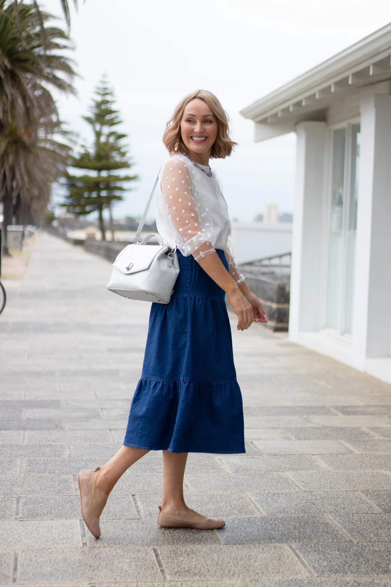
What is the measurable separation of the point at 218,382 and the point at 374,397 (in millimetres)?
3062

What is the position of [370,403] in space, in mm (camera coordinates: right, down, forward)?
(1309, 825, 5324)

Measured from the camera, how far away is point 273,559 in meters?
2.66

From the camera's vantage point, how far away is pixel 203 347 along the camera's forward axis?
2762mm

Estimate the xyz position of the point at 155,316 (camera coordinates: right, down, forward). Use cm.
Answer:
(-16, 9, 283)

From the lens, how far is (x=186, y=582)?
8.09ft

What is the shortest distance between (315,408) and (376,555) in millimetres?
2460

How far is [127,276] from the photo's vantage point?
2.77 metres

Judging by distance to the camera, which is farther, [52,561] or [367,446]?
[367,446]

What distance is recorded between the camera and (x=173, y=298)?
9.13ft

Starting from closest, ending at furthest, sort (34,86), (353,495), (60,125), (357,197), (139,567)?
(139,567)
(353,495)
(357,197)
(34,86)
(60,125)

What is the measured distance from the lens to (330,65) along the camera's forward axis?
6098mm

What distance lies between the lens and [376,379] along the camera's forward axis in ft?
20.3

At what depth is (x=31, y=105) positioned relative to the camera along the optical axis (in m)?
16.2

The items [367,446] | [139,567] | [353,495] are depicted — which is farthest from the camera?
[367,446]

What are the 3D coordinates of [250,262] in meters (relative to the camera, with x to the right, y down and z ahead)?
(1.17, -0.66, 15.02)

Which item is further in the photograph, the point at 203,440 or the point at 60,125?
the point at 60,125

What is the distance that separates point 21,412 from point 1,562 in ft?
7.64

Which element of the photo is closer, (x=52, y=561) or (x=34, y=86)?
(x=52, y=561)

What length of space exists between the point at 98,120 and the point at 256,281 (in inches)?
1831

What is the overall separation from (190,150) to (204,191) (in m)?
0.19

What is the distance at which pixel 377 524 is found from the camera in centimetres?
302

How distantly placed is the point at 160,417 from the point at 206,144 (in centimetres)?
109
